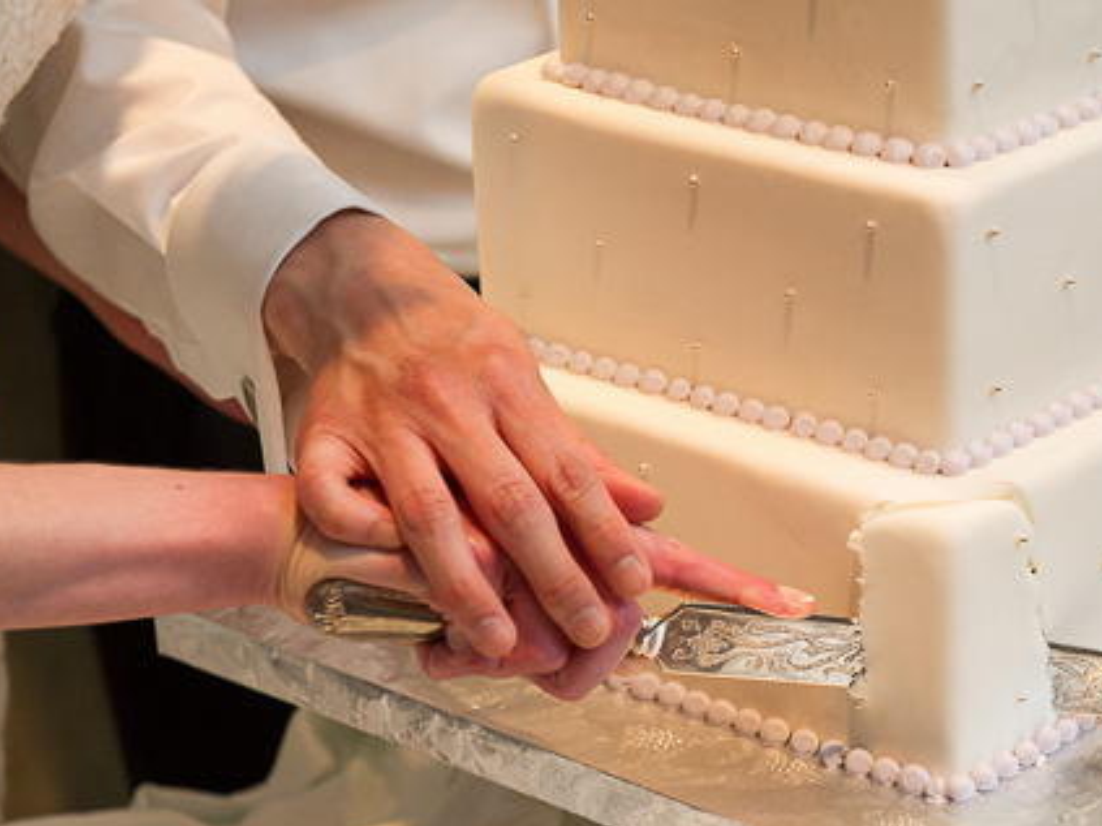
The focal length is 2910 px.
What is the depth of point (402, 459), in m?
1.066
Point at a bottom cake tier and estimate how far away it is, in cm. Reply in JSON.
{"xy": [1022, 535], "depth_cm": 108.8}
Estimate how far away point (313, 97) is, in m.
1.360
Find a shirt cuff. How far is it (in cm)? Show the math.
Pixel: (248, 259)
Endpoints: (259, 136), (267, 467)
Size in the image = √((267 − 259)² + (467 − 136)²) = 331 px
Real size ≈ 13.5 cm
Distance from the camera = focal length × real size / size in the image = 2910 × 13.5 / 331 = 118.7 cm
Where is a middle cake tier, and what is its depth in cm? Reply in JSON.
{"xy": [881, 254], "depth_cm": 109.6}
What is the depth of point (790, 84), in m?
1.129
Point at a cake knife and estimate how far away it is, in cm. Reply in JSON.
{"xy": [785, 652], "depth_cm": 108.5}
